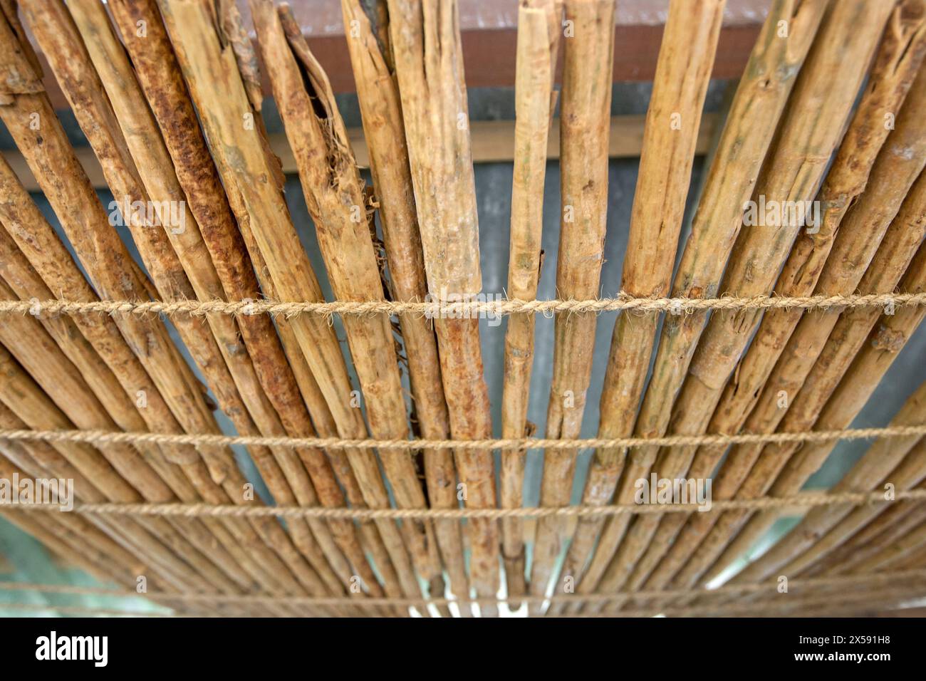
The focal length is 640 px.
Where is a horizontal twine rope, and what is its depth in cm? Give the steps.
Position in the image: (732, 607)
Opposite edges: (0, 607), (920, 595)
Apparent size = sqrt((920 - 0)^2 + (607 - 595)^2) = 920 px
Physical size: about 80.0 cm
Distance = focal length * physical size / apparent size = 640 * 80.0 / 920 = 55.7 cm
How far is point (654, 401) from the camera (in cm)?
37.0
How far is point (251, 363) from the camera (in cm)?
36.0
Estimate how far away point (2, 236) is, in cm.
32.1
